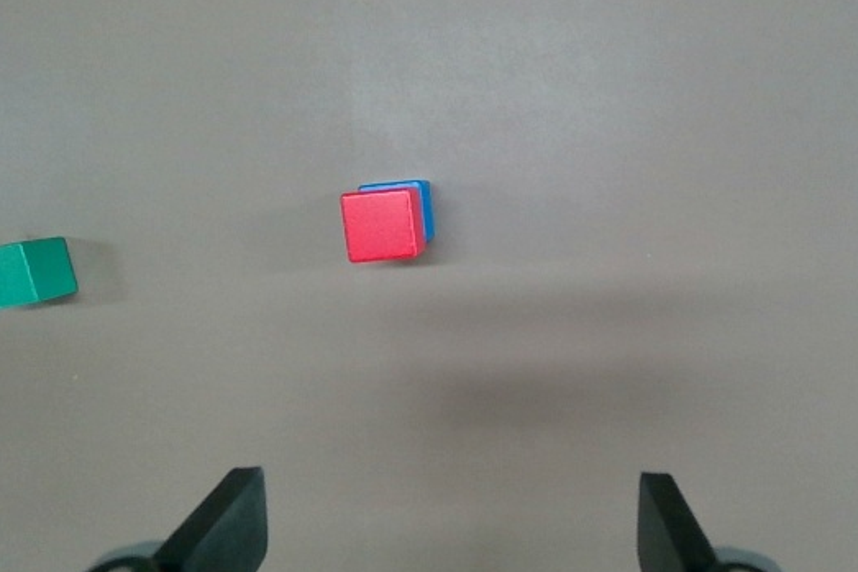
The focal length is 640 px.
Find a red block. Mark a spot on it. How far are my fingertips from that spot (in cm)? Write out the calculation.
Where the fingertips would meet: pixel (457, 486), depth ≈ 16.4 cm
Red block: pixel (384, 218), depth ≈ 44.4 cm
Ahead = object depth − fingertip depth = 44.4 − 16.4 = 28.0 cm
Right of the fingertips ≈ -6.9 cm
Down from the fingertips ≈ -8.5 cm
Total distance = √(ahead² + right² + down²) = √(28.0² + (-6.9)² + (-8.5)²) = 30.1 cm
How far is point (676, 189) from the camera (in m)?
0.53
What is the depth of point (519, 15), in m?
0.52
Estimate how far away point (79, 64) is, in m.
0.53
